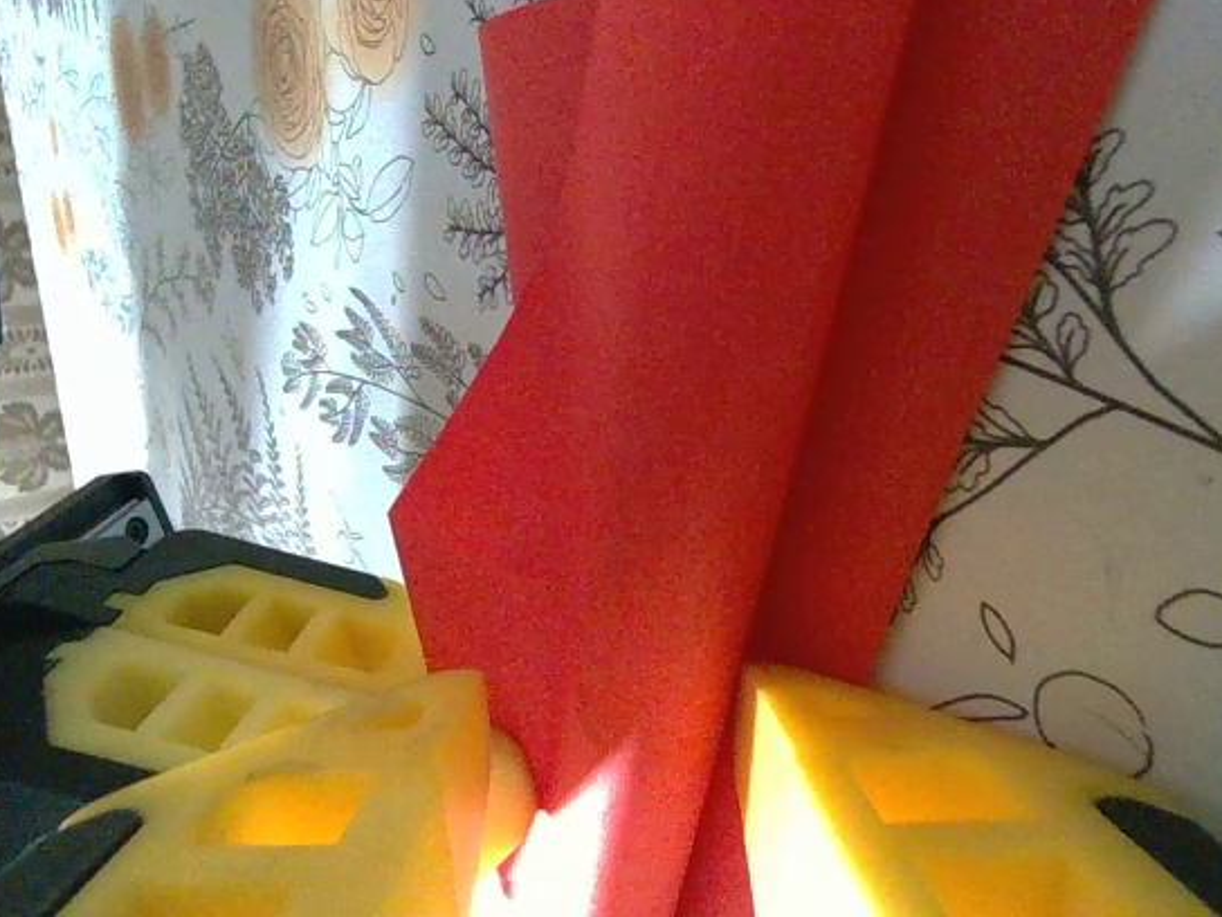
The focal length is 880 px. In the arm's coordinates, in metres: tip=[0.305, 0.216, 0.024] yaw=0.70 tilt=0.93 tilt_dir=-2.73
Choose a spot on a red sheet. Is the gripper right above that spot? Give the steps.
Red sheet: pixel (609, 569)
Where the gripper would land: (615, 711)
Offset right in the picture ~ 0.001 m
Offset up in the picture ~ 0.017 m
Picture right, in the arm's axes = (cos(yaw), sin(yaw)) = (cos(0.70), sin(0.70)) = (0.765, 0.644)
Picture up, in the arm's axes = (-sin(yaw), cos(yaw)) = (-0.644, 0.765)
Move = offset right * picture right + offset up * picture up = 0.001 * (0.765, 0.644) + 0.017 * (-0.644, 0.765) = (-0.010, 0.014) m
New position = tip + move = (0.305, 0.216) + (-0.010, 0.014) = (0.295, 0.230) m
Distance to move = sqrt((-0.010)**2 + 0.014**2) = 0.017 m
Lined up (within 0.02 m)? 0.017 < 0.02, so yes
